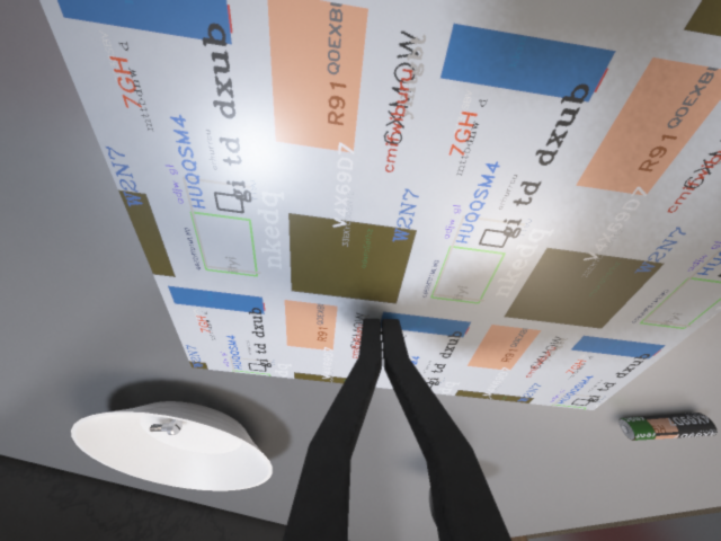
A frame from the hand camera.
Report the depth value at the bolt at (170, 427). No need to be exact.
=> 20cm
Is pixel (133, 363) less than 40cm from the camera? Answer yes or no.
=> yes
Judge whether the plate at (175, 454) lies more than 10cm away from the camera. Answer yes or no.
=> yes
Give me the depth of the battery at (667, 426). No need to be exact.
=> 18cm
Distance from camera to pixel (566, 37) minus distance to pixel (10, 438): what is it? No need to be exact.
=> -18cm
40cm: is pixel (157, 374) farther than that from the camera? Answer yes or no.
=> no
